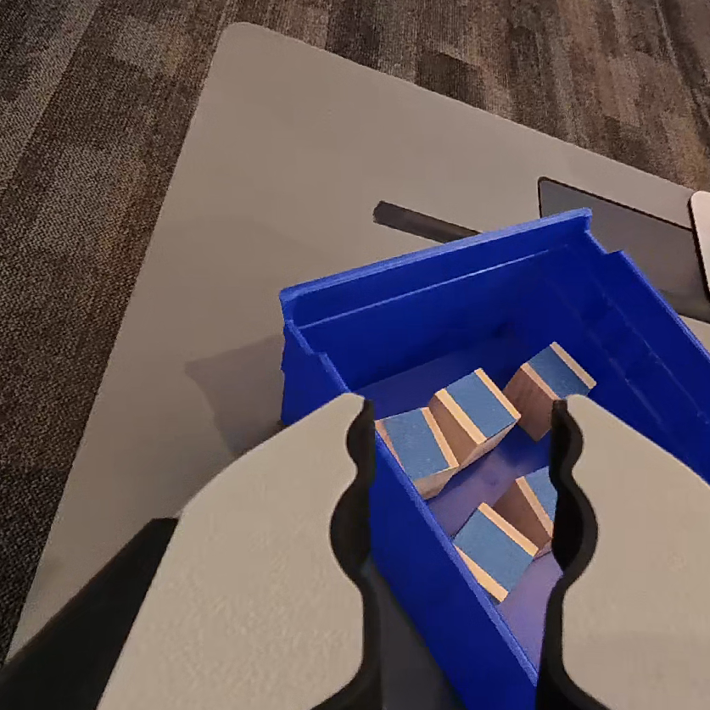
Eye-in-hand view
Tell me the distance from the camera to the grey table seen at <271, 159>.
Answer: Approximately 523mm.
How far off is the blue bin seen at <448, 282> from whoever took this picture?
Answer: Approximately 381mm.
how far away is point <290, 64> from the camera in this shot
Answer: Approximately 593mm.
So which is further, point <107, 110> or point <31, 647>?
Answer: Point <107, 110>.
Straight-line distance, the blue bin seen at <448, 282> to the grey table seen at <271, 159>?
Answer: Approximately 201mm.
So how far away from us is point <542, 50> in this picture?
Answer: Approximately 2305mm.
